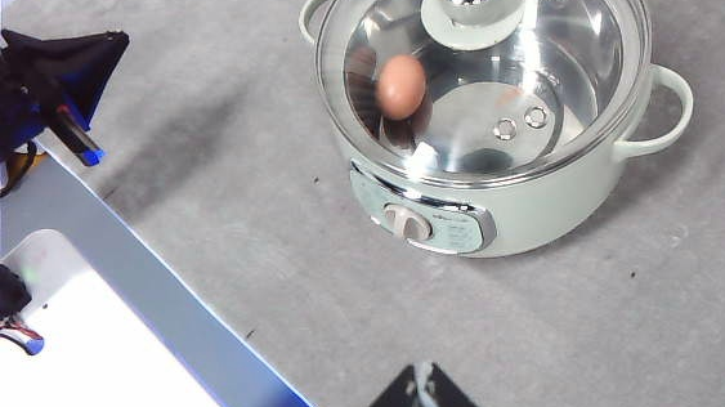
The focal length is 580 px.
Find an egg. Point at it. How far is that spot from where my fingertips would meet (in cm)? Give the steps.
Where the fingertips would meet: pixel (421, 379), depth ≈ 13.4 cm
Egg: pixel (402, 85), depth ≈ 47.0 cm
Ahead = object depth - fingertip depth = 47.0 - 13.4 = 33.6 cm
Right of the fingertips ≈ -1.6 cm
Down from the fingertips ≈ -17.3 cm
Distance = √(ahead² + right² + down²) = √(33.6² + (-1.6)² + (-17.3)²) = 37.8 cm
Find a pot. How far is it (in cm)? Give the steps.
Pixel: (515, 211)
Edges: (340, 140), (651, 39)
Apparent size = √((651 - 340)² + (140 - 39)²) = 327 px
True size ≈ 22.3 cm
Distance = focal length · true size / apparent size = 580 · 22.3 / 327 = 39.6 cm
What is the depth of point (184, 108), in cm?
60.6
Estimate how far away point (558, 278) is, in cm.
48.6
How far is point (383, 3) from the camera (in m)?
0.458
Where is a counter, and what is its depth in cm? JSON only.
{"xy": [670, 348], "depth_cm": 45.3}
